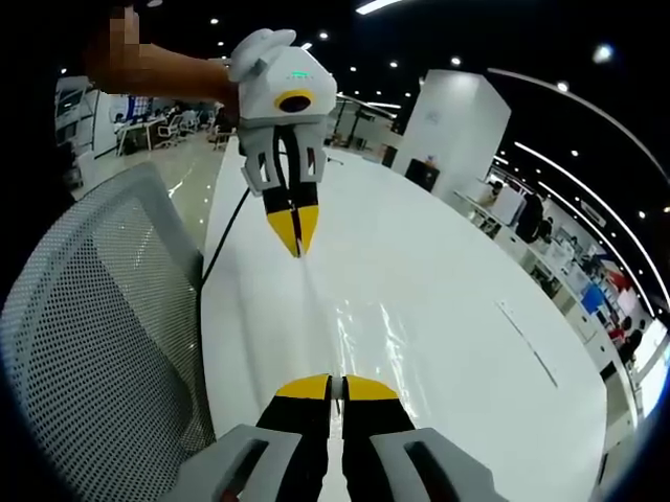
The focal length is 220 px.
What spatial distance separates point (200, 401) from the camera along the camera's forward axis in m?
0.154

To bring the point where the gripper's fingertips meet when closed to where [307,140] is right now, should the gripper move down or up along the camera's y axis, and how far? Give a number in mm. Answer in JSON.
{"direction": "up", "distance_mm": 173}

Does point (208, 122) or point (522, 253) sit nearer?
point (522, 253)

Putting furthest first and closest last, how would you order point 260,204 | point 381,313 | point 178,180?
point 178,180 → point 260,204 → point 381,313

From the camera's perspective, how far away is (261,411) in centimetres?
15.9

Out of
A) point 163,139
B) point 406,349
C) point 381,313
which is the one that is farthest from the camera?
point 163,139

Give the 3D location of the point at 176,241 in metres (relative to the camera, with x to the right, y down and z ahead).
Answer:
(-0.223, -0.037, 0.254)

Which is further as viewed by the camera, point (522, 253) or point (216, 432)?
point (522, 253)

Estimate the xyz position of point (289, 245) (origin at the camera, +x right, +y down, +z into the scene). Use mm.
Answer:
(-43, -21, 207)

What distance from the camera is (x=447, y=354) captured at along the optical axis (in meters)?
0.276

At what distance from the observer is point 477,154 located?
2064 mm

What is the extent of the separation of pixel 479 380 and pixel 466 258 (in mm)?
440

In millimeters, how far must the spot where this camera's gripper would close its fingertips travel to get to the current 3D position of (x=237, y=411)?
123

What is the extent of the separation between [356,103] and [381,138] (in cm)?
128.4

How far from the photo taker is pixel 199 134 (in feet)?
12.752

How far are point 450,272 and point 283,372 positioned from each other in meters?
0.442

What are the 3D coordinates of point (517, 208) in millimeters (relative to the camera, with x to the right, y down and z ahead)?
(1847, -593, 1621)

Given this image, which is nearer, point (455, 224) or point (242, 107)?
point (242, 107)

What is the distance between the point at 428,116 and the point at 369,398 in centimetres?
302.6

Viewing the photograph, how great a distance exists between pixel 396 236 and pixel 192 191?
2.432 meters

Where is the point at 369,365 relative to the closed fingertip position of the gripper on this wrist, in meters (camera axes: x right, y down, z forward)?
(0.028, 0.056, 0.106)

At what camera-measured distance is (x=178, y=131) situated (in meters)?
3.536

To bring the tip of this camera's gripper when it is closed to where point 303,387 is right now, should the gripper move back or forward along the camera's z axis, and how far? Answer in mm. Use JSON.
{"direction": "back", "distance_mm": 40}

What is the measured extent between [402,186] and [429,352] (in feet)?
3.470

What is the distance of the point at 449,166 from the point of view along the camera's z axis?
212.2cm

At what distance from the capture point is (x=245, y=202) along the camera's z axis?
17.82 inches

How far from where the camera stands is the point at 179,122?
3.433 meters
